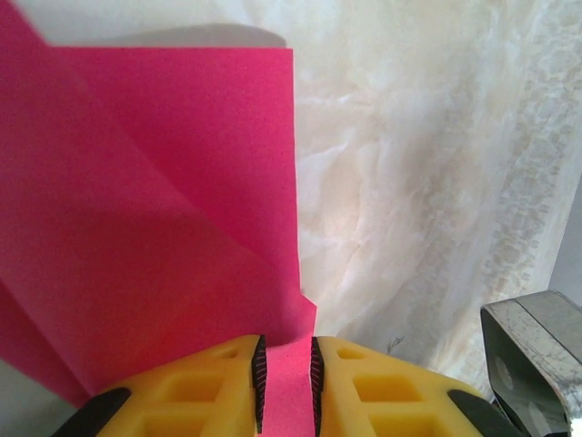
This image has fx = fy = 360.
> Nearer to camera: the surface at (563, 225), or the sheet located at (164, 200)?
The sheet located at (164, 200) is in front.
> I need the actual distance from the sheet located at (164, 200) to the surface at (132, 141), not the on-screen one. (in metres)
About 0.012 m, straight-line.
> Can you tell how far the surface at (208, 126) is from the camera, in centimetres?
Around 6.6 cm.
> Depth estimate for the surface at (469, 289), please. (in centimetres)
That's 22.4 cm.
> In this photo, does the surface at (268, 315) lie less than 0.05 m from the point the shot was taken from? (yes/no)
No
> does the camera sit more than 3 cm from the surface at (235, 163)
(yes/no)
Yes
